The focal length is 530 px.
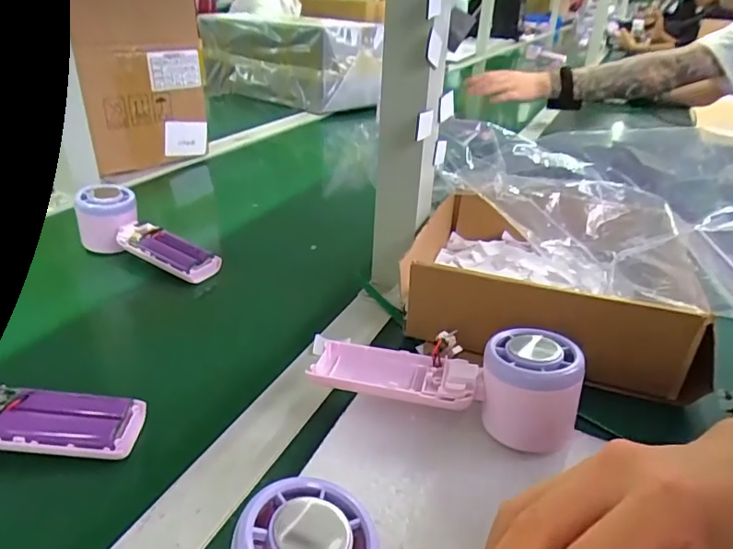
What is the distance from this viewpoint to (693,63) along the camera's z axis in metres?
1.03

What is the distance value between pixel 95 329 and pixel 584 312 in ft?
2.08

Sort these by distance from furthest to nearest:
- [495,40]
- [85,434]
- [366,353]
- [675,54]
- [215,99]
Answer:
[495,40] > [215,99] > [675,54] > [366,353] > [85,434]

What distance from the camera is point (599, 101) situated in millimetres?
1111

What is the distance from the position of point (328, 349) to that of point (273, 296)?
337 mm

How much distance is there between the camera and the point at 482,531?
0.27m

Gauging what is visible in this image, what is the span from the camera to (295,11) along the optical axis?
5.526 ft

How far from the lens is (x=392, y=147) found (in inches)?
16.60

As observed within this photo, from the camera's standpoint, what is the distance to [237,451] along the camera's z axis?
0.32 metres

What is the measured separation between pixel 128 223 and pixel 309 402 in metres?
0.30

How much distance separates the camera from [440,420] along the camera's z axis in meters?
0.33

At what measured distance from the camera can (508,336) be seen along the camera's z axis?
331mm

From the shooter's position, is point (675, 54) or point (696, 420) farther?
point (675, 54)

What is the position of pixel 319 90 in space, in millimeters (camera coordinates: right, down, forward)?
(-99, -392, 1123)

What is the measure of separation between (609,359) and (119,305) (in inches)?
23.81

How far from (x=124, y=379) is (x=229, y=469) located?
1.681 feet

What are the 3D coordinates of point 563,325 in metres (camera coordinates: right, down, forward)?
(0.137, 0.035, 0.366)

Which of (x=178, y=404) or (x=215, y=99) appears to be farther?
(x=215, y=99)

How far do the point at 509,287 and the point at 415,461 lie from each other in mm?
134

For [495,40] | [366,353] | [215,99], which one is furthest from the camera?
[495,40]

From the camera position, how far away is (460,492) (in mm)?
290

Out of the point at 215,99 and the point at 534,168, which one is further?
the point at 215,99

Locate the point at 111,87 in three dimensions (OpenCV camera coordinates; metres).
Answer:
(-0.331, -0.243, 0.685)
